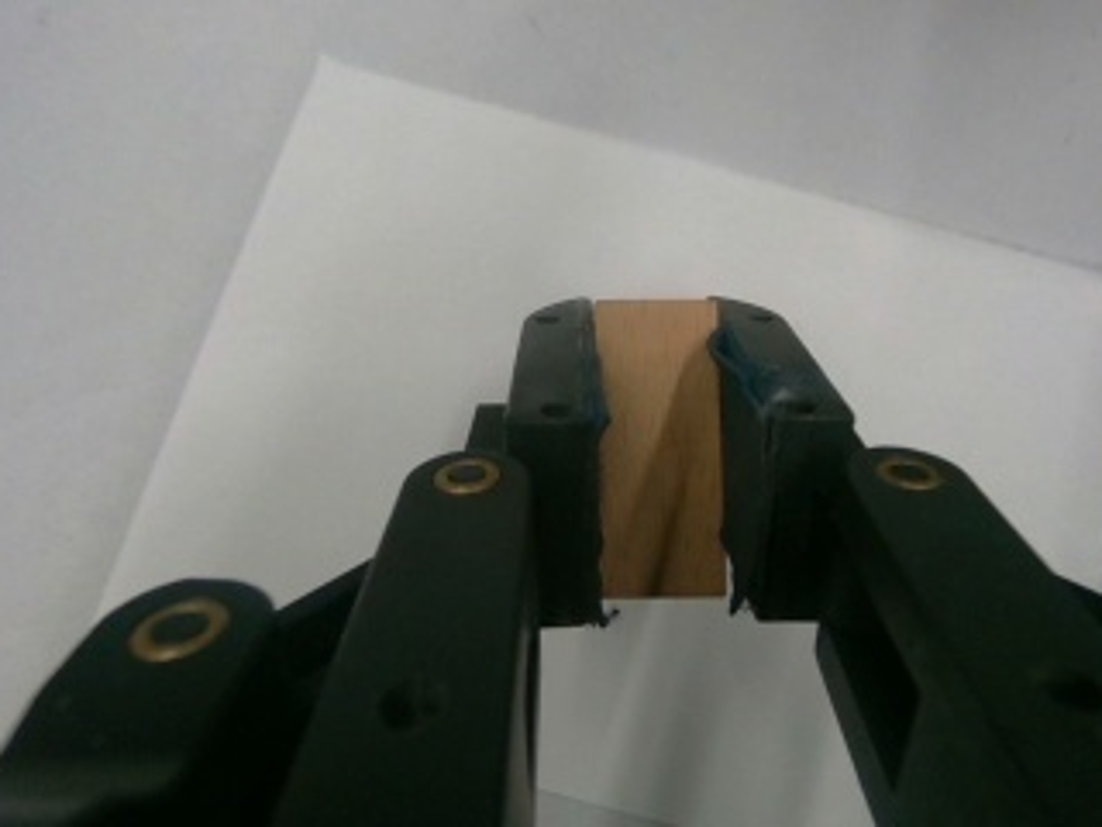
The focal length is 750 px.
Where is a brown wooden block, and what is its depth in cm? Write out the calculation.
Pixel: (662, 439)
Edge pixels: (656, 300), (665, 592)
Span in pixels = √((665 − 656)² + (592 − 300)²) = 292 px
True span ≈ 3.9 cm
Distance = focal length × true span ÷ span in pixels = 750 × 3.9 ÷ 292 = 10.0 cm
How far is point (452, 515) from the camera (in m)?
0.071
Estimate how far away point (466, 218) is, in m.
0.134
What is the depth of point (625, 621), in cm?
12.0
